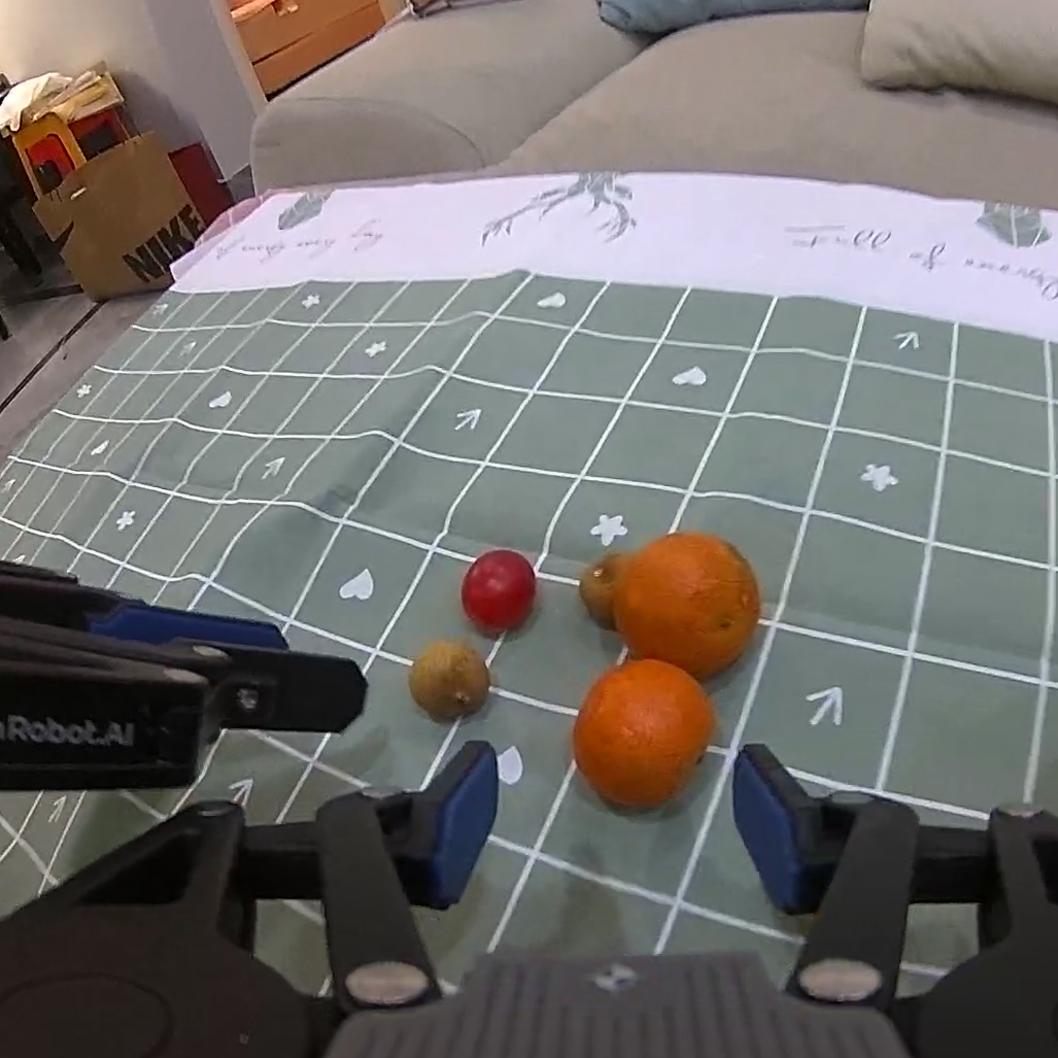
> What is the depth value of the paper bag @ (x=124, y=213) (mm)?
1401 millimeters
> How far should the jaws open to grab the red fruit @ (x=500, y=589) (mm)?
28 millimeters
> Find the real distance, not the image one, between the red fruit @ (x=500, y=589) and the beige sofa @ (x=731, y=90). Report lengths in mm.
540 millimeters
